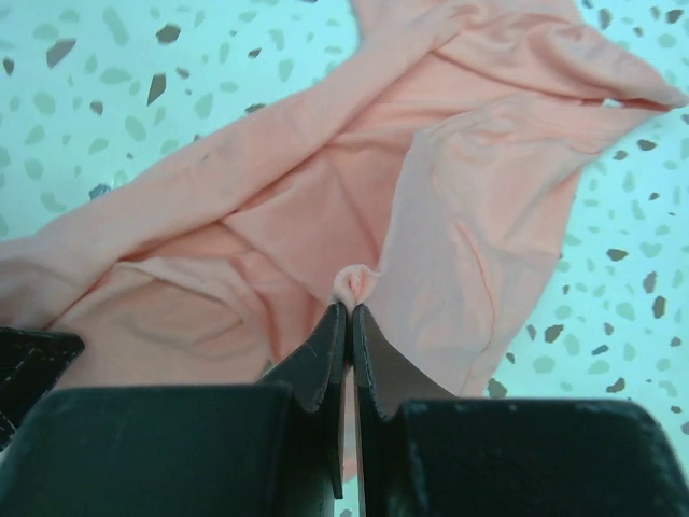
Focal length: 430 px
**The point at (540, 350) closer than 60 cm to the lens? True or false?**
True

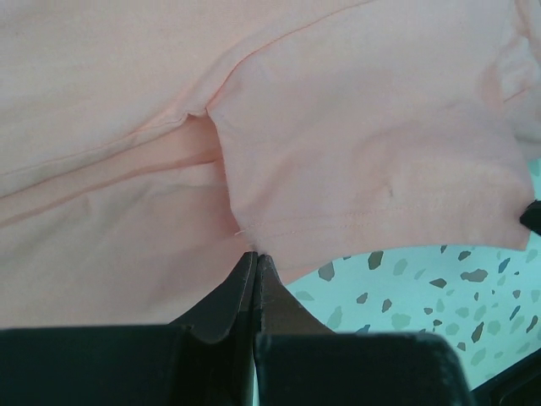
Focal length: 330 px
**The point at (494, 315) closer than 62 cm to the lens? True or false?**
True

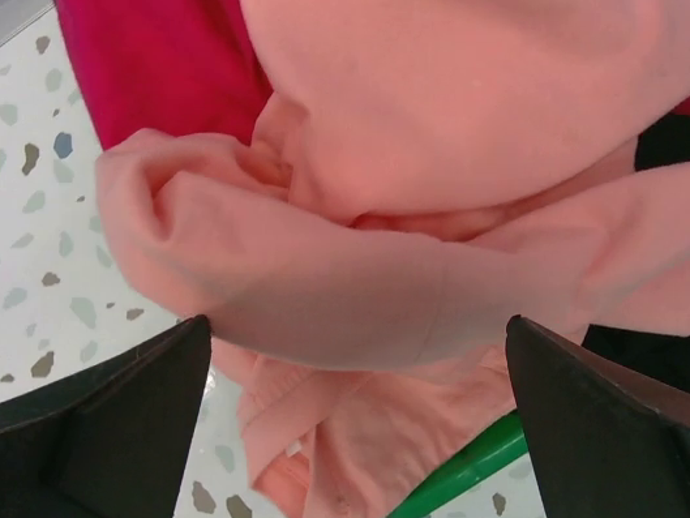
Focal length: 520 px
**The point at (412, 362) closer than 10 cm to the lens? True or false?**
False

